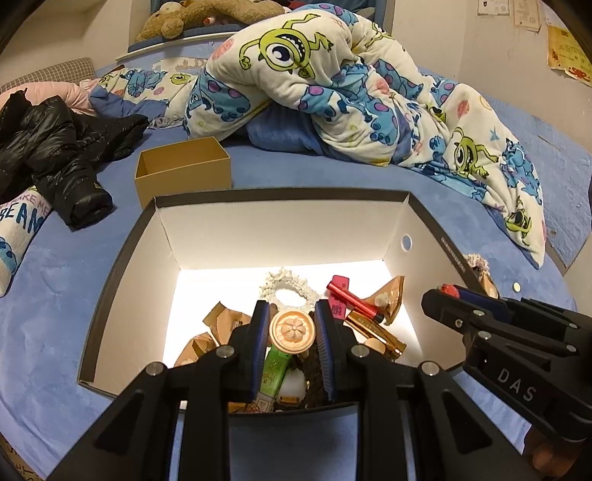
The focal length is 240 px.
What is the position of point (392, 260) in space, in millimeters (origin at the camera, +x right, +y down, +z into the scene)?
(136, 27, 312)

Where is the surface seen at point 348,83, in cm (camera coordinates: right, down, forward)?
(15.1, -44.8, 54.8)

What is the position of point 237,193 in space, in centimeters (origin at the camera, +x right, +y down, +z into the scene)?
(-6.1, -4.9, 23.9)

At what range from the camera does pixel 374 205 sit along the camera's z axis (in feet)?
0.876

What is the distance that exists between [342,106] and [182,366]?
0.609 metres

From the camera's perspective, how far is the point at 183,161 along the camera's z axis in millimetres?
521

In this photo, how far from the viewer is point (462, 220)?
0.455 meters

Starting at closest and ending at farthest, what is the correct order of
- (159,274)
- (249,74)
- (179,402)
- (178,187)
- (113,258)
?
(179,402)
(159,274)
(113,258)
(178,187)
(249,74)

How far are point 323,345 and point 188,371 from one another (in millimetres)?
52

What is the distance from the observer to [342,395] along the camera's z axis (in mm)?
62

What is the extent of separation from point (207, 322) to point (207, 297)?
0.155 feet

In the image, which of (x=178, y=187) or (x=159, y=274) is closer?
(x=159, y=274)

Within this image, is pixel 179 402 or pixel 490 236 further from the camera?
pixel 490 236

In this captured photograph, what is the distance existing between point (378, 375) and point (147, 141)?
1.025 m

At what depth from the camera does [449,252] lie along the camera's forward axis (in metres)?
0.196

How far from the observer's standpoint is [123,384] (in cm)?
12.0

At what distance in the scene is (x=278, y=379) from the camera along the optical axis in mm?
182

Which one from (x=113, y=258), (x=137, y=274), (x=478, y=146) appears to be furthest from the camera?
(x=478, y=146)

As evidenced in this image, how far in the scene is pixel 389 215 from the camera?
0.280 m

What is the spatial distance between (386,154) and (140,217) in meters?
0.635

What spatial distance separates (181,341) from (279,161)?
503 millimetres

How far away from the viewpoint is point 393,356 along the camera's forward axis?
220 mm
